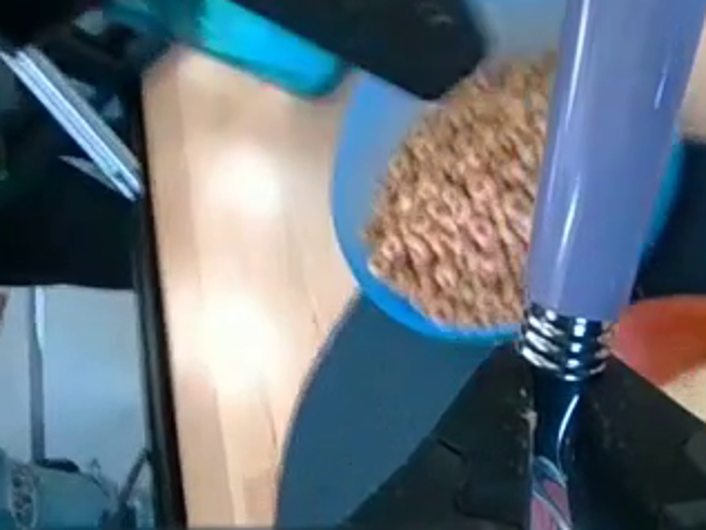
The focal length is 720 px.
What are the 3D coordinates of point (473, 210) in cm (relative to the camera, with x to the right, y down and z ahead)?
(5.2, -2.3, 30.5)

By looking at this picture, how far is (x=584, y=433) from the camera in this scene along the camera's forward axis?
0.247 feet

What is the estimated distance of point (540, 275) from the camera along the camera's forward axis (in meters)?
0.09

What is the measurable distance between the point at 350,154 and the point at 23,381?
83.19 inches

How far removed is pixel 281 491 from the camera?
17.27 inches

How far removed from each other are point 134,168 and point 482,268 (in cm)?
41.0

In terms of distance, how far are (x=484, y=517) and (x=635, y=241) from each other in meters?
0.04

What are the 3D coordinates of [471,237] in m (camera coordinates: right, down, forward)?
(0.051, -0.012, 0.306)

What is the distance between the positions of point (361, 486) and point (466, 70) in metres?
0.35

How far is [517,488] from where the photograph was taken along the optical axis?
63 millimetres

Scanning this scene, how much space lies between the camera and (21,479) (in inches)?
30.19

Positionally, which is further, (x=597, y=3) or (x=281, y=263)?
(x=281, y=263)

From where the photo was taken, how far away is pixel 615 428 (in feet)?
0.23

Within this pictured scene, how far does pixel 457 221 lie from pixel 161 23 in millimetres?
226

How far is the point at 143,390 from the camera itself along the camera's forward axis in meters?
0.55

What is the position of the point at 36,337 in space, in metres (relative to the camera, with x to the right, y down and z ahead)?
(-0.914, 0.212, 2.268)

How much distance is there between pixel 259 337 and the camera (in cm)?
48.6

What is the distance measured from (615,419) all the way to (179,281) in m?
0.51

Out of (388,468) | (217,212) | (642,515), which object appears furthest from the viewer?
(217,212)

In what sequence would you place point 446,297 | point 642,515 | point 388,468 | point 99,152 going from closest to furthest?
point 642,515 < point 446,297 < point 388,468 < point 99,152

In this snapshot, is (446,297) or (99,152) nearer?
(446,297)

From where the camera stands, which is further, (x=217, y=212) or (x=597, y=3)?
(x=217, y=212)

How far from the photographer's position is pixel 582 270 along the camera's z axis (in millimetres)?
88
